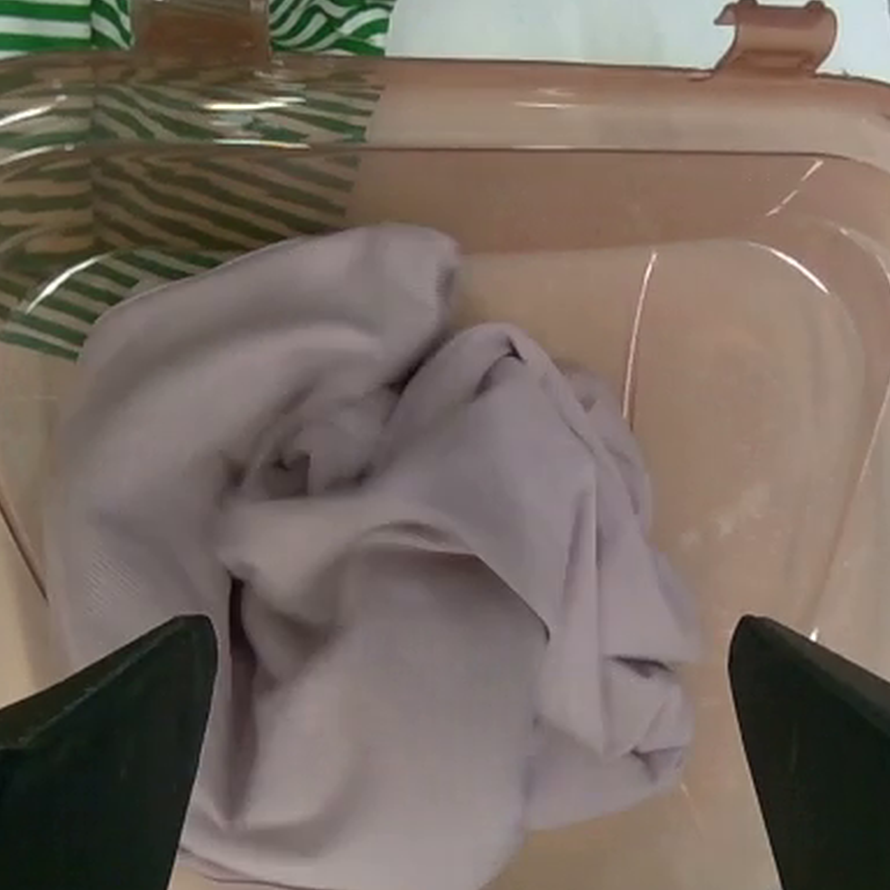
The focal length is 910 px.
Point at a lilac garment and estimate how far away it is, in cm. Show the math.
Pixel: (397, 508)
Edge pixels: (242, 257), (474, 888)
Size in pixels = sqrt((474 - 242)**2 + (888 - 257)**2) = 672 px
Real size ~ 21.5 cm
Depth = focal length * real size / size in pixels = 910 * 21.5 / 672 = 29.1 cm
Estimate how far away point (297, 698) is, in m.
0.265
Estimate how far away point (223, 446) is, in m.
0.290
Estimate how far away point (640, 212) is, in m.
0.347
